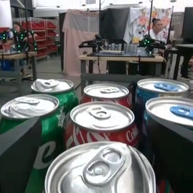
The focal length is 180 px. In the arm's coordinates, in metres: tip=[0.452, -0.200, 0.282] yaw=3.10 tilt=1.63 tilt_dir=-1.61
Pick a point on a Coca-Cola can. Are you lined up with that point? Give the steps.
Coca-Cola can: pixel (102, 120)
Spot straight below the gripper: (98, 137)
Error right in the image ≈ 0.005 m
Error up in the image ≈ 0.027 m
Image right, in the arm's axes = (cos(yaw), sin(yaw)) = (cos(3.10), sin(3.10)) = (-0.999, 0.042)
Image up, in the arm's axes = (-sin(yaw), cos(yaw)) = (-0.042, -0.999)
Move = error right × image right + error up × image up = 0.005 × (-0.999, 0.042) + 0.027 × (-0.042, -0.999) = (-0.006, -0.027) m
Goal = tip + move = (0.452, -0.200) + (-0.006, -0.027) = (0.446, -0.227) m
Length of the move = √((-0.006)² + (-0.027)²) = 0.028 m
Lined up (within 0.02 m)? 0.028 ≥ 0.02, so no
